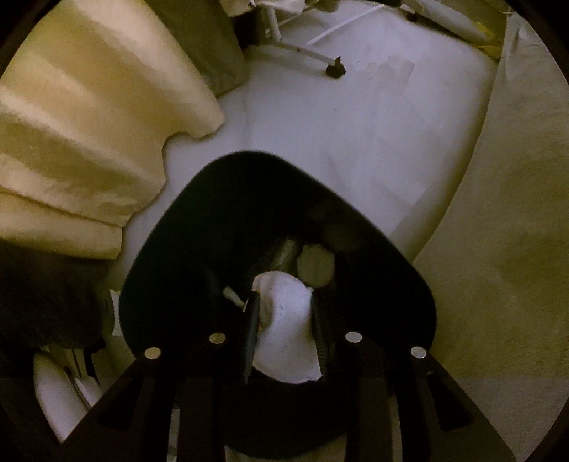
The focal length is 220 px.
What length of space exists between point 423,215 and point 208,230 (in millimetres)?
392

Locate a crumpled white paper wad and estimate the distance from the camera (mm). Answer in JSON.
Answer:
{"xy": [284, 337], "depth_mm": 95}

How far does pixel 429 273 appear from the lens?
21.8 centimetres

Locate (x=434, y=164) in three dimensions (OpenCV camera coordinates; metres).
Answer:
(0.333, -0.166, 0.378)

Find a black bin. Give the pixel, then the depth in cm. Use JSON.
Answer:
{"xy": [177, 231], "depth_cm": 17.9}

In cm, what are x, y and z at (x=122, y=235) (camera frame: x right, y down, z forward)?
(-46.3, -1.1, 49.9)

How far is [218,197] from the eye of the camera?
0.18 metres

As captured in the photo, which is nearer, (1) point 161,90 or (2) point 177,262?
(2) point 177,262

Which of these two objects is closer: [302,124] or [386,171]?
[386,171]

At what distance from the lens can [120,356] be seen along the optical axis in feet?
1.28

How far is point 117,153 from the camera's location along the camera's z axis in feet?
1.02

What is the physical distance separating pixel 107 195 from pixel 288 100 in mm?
476

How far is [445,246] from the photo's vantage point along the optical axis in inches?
8.61

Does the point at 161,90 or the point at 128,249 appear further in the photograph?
the point at 128,249

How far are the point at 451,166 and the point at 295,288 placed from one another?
49.3 centimetres

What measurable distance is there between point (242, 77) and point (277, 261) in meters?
0.48

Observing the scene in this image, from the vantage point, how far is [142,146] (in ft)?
1.26

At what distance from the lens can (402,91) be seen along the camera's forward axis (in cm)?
40.8

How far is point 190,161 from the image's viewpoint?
1.576ft
